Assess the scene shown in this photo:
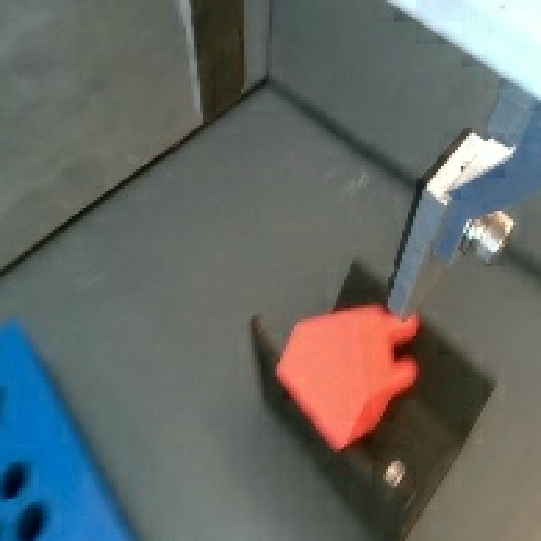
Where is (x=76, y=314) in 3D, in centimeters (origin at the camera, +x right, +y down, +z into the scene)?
(-17.2, 3.0, 38.6)

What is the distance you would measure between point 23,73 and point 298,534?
1.321 ft

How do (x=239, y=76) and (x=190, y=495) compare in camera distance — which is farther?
(x=190, y=495)

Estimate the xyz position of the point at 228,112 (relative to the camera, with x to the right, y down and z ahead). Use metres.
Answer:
(-0.050, -0.144, 0.527)

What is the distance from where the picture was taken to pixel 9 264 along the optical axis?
0.419 metres

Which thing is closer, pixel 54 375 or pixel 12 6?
pixel 54 375

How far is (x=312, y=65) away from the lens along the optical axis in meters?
0.504

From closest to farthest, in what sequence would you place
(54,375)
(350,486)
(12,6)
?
(350,486) < (54,375) < (12,6)

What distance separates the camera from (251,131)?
19.76 inches

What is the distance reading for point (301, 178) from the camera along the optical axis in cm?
45.3

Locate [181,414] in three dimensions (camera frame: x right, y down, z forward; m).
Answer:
(-0.067, 0.082, 0.328)

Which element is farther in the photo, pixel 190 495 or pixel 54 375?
pixel 54 375

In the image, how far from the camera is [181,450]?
314mm

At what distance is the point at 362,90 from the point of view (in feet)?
1.519

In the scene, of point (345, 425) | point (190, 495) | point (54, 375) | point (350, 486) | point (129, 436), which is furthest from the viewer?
point (54, 375)

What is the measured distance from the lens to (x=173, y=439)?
31.8cm

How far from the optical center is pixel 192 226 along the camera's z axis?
0.431m

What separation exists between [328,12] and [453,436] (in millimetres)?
372

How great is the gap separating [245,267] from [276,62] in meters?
0.239

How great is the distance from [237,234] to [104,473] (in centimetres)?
19.4

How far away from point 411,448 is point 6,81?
0.435 metres

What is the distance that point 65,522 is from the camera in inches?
9.61

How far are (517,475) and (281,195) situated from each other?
27.2 centimetres
